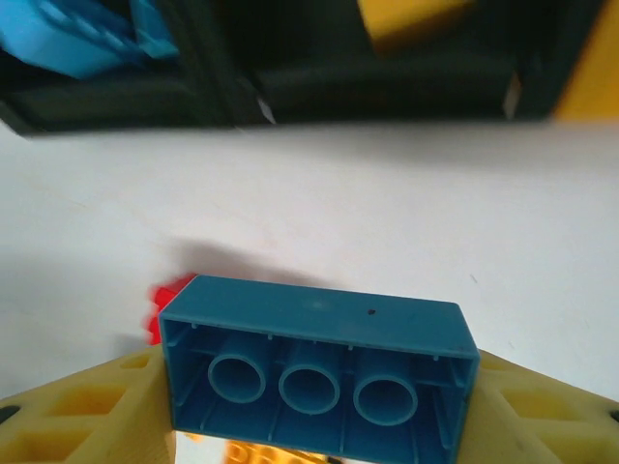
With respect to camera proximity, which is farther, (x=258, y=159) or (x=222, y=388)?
(x=258, y=159)

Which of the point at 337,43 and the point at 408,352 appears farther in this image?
the point at 337,43

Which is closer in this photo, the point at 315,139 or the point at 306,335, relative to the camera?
the point at 306,335

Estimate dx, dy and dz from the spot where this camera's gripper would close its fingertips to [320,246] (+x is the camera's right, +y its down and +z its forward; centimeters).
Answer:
(0.5, -2.6, 9.8)

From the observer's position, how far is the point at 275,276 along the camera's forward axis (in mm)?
199

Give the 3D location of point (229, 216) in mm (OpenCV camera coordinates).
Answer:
(-41, -8, 202)

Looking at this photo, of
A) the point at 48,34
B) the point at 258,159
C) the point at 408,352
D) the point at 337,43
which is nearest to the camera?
the point at 408,352

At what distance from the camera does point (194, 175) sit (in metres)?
0.204

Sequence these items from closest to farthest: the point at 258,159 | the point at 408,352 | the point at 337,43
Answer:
the point at 408,352, the point at 337,43, the point at 258,159

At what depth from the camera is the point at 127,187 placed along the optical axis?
8.46 inches

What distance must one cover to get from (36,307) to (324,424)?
0.237 metres

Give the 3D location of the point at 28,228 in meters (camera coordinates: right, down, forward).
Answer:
(-0.176, -0.002, 0.237)

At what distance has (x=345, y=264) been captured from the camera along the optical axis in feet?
0.621

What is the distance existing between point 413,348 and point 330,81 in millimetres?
101

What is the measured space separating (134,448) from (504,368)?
0.248 ft

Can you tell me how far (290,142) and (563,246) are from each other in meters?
0.133

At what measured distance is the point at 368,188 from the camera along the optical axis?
0.597 ft

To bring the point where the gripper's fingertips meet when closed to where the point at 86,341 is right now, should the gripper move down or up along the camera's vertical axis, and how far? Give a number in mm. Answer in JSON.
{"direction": "down", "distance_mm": 35}

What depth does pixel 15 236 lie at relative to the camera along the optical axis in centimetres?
24.0

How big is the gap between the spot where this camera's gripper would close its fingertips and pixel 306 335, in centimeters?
2.1

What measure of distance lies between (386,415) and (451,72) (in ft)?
0.358

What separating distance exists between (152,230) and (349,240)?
0.367 ft

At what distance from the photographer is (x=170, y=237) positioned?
0.212m

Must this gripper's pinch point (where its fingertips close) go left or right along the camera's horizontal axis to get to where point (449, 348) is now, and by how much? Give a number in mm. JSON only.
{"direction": "right", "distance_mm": 26}

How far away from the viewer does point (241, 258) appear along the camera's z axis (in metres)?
0.203

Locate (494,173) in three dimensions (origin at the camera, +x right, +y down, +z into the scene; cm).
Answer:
(8.3, -2.6, 16.7)

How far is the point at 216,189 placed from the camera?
20.2 cm
